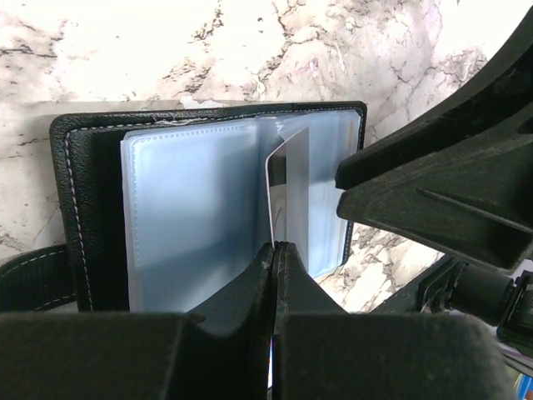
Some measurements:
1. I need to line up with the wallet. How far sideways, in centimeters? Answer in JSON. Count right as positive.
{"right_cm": -2.8}
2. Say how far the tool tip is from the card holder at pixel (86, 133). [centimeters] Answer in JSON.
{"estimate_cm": 8.0}
